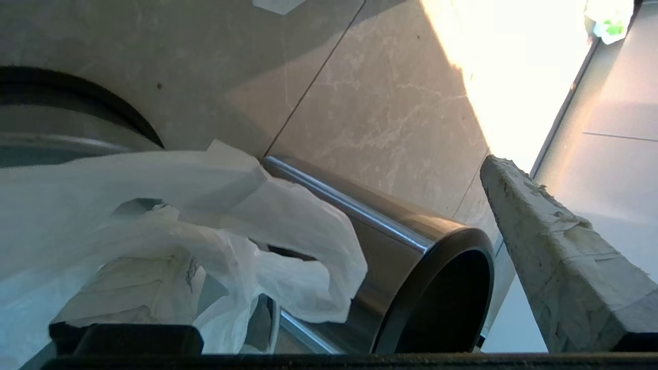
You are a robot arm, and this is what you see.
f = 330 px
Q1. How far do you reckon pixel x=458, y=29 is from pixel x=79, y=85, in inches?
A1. Around 29.4 in.

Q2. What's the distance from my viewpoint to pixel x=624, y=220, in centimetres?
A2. Close to 103.5 cm.

